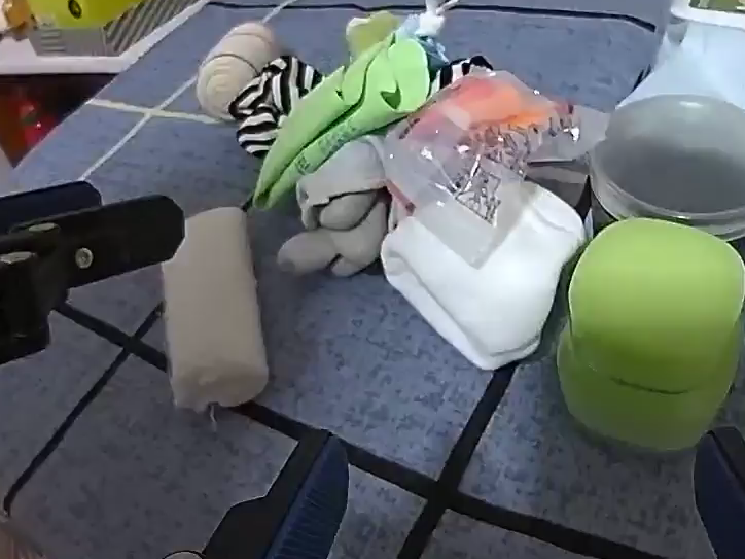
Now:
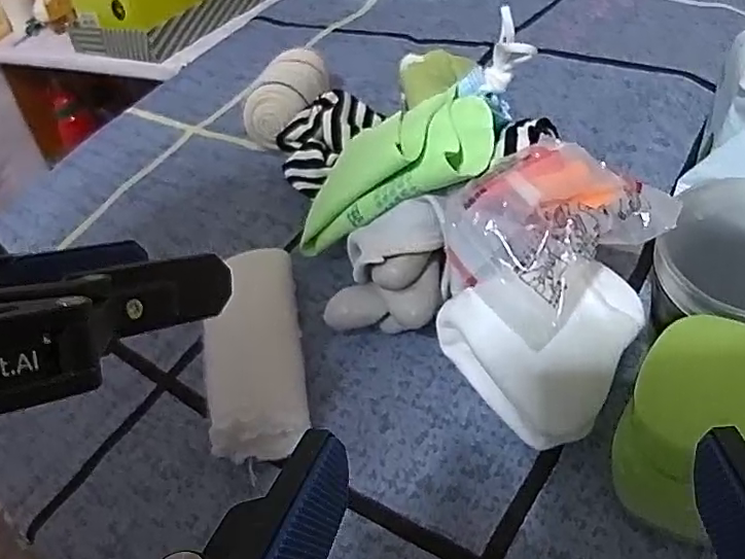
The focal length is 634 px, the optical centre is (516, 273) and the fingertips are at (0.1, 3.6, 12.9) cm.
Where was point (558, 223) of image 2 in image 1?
[489, 142]
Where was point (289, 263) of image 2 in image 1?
[245, 220]
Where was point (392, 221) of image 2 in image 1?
[336, 164]
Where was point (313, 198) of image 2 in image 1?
[264, 157]
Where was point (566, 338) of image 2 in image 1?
[506, 255]
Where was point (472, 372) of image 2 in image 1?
[420, 300]
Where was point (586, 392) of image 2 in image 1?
[530, 307]
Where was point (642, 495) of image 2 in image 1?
[595, 409]
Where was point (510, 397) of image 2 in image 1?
[458, 321]
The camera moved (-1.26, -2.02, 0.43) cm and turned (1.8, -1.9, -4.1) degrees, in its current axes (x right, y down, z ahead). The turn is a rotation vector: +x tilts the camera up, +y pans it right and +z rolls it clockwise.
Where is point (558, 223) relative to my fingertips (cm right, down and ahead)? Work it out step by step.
Match in image 1: (489, 142)
Lens distortion: small
Without the rotation = (489, 142) rotated by (-1.8, 1.9, 4.1) degrees = (519, 162)
Disparity in y = 162 - 223 = -61 px
Pixels from centre = 162 - 273 = -111 px
Depth = (focal length * move down - pixels from centre * move ahead) / disparity = (634 * (-2.02) - (-111) * 0.43) / (-61) = (-1280.68 - (-47.73)) / (-61) = -1232.95 / (-61) = 20.2 cm
Right of the camera = (x - centre x) * depth / focal length = (558 - 516) * 20.2 / 634 = 1.3 cm
Down from the camera = (y - centre y) * depth / focal length = (223 - 273) * 20.2 / 634 = -1.6 cm
Offset = (right, down, depth) - fingertips = (1.3, -1.6, 20.2) - (0.1, 3.6, 12.9) = (1.2, -5.2, 7.3) cm
If I closed now, would that point be between the fingertips? no
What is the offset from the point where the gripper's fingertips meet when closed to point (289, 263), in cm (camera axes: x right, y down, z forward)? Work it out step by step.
Match in image 1: (245, 220)
Lens distortion: too large to triangulate
Estimated depth: about 27.8 cm
Right of the camera: about -10.4 cm
Down from the camera: about -0.5 cm
Offset = (right, down, depth) - fingertips = (-10.4, -0.5, 27.8) - (0.1, 3.6, 12.9) = (-10.5, -4.1, 14.9) cm
If I closed now, would that point be between the fingertips? no
